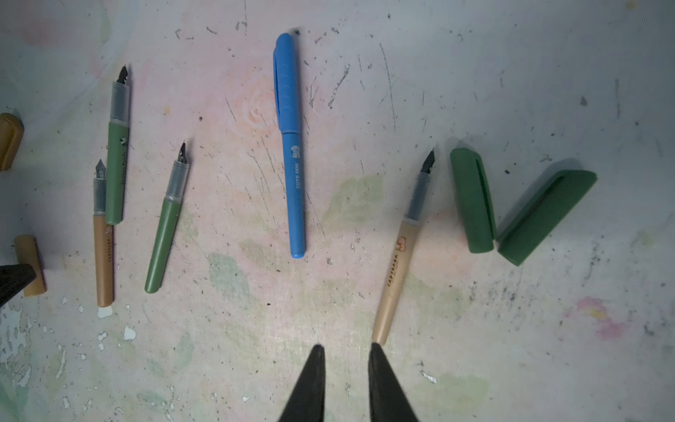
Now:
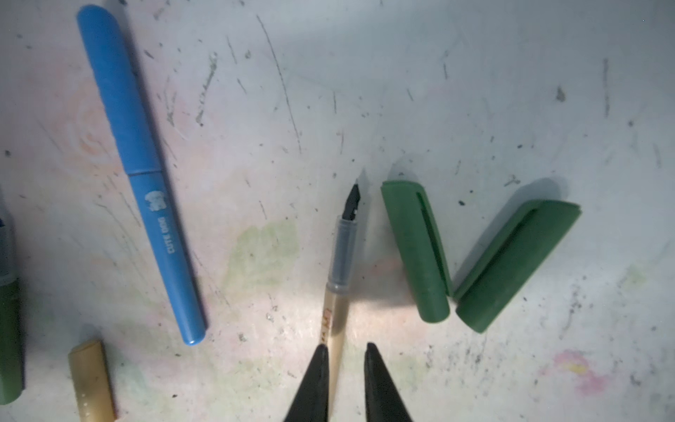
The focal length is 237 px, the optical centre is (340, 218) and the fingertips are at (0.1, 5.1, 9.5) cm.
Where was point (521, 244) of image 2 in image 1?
[551, 200]
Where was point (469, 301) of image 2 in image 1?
[509, 243]
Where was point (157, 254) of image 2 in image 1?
[288, 188]
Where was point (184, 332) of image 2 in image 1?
[292, 248]
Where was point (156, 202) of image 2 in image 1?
[296, 153]
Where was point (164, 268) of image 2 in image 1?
[290, 199]
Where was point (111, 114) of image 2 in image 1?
[282, 95]
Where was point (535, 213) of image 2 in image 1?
[562, 179]
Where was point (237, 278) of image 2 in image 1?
[334, 215]
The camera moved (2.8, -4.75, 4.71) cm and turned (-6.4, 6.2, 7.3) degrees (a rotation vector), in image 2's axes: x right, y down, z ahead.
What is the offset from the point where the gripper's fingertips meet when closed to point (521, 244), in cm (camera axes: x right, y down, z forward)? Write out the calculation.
In image 1: (551, 200)
Lens distortion: small
With the camera's turn undone = (551, 200) rotated by (6.4, -6.2, -7.3) degrees = (507, 152)
Shift in y = 152 − 244 = -92 px
Pixels from centre = 152 − 218 = -66 px
Depth = (focal length × move down − pixels from centre × move ahead) ÷ shift = (237 × (-4.75) − (-66) × 4.71) ÷ (-92) = (-1125.75 − (-310.86)) ÷ (-92) = -814.89 ÷ (-92) = 8.9 cm
Right of the camera = (x − centre x) × depth ÷ focal length = (521 − 340) × 8.9 ÷ 237 = 6.8 cm
Down from the camera = (y − centre y) × depth ÷ focal length = (244 − 218) × 8.9 ÷ 237 = 1.0 cm
Offset = (right, down, depth) − fingertips = (6.8, 1.0, 8.9) − (0.1, 5.1, 9.5) = (6.7, -4.1, -0.6) cm
Between the fingers? no
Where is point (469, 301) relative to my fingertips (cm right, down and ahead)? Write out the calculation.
In image 1: (509, 243)
Lens distortion: small
With the camera's turn undone = (509, 243) rotated by (6.4, -6.2, -7.3) degrees = (473, 197)
Shift in y = 197 − 301 = -104 px
Pixels from centre = 197 − 218 = -21 px
Depth = (focal length × move down − pixels from centre × move ahead) ÷ shift = (237 × (-4.75) − (-21) × 4.71) ÷ (-104) = (-1125.75 − (-98.91)) ÷ (-104) = -1026.84 ÷ (-104) = 9.9 cm
Right of the camera ≈ 5.4 cm
Down from the camera ≈ 3.2 cm
Offset = (right, down, depth) − fingertips = (5.4, 3.2, 9.9) − (0.1, 5.1, 9.5) = (5.3, -1.9, 0.4) cm
Between the fingers? no
